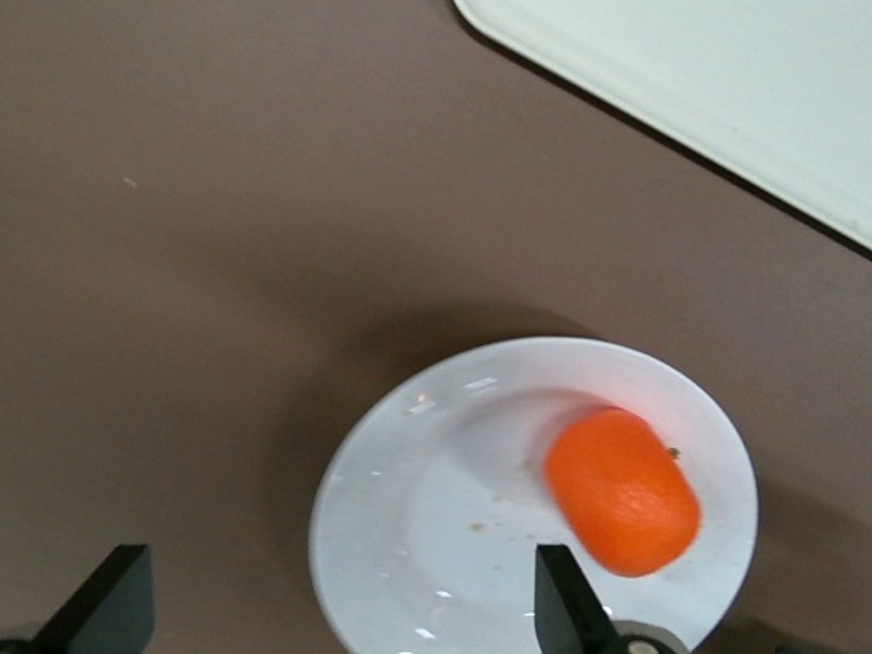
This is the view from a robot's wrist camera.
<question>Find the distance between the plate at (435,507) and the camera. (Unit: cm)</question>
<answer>33.4 centimetres</answer>
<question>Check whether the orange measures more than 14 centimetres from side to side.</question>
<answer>no</answer>
